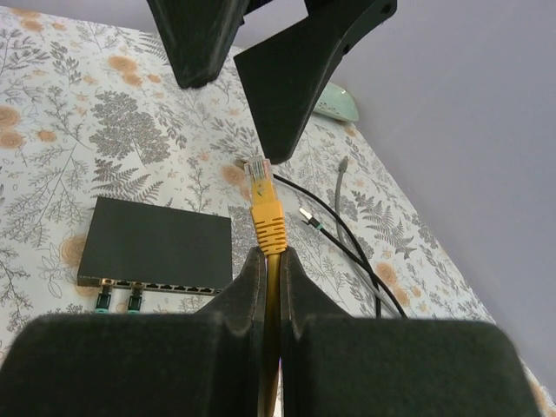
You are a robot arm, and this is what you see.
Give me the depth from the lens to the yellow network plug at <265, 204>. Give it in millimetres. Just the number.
142
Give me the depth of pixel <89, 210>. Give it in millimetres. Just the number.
398
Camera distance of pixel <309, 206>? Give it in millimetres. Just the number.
560
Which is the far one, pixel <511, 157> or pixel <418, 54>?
pixel <418, 54>
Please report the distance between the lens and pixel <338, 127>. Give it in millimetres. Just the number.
752
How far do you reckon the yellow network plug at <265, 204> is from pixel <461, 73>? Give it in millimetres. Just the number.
621
